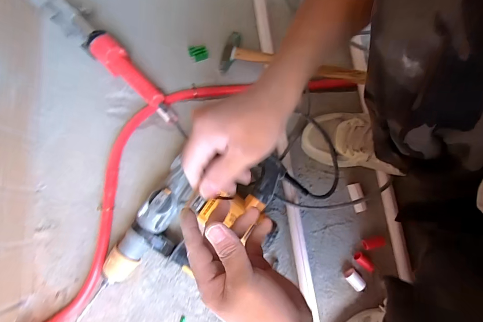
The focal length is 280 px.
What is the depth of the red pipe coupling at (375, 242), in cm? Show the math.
Opposite edges: (362, 246), (385, 239)
Real span: about 4.9 cm
Span in the image = sqrt((385 - 362)^2 + (246 - 239)^2) = 24 px
Depth = focal length * real span / span in the image = 280 * 4.9 / 24 = 57.2 cm
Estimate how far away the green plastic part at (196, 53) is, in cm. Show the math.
Opposite edges: (188, 53), (208, 53)
Real span: about 4.6 cm
Span in the image = 208 - 188 = 20 px
Depth = focal length * real span / span in the image = 280 * 4.6 / 20 = 64.4 cm
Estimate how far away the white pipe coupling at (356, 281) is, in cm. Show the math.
Opposite edges: (345, 269), (364, 290)
Real span: about 5.4 cm
Span in the image = sqrt((364 - 345)^2 + (290 - 269)^2) = 28 px
Depth = focal length * real span / span in the image = 280 * 5.4 / 28 = 54.0 cm
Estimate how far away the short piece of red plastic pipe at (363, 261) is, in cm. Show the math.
Opposite edges: (354, 253), (373, 270)
Real span: about 5.1 cm
Span in the image = sqrt((373 - 354)^2 + (270 - 253)^2) = 25 px
Depth = focal length * real span / span in the image = 280 * 5.1 / 25 = 57.1 cm
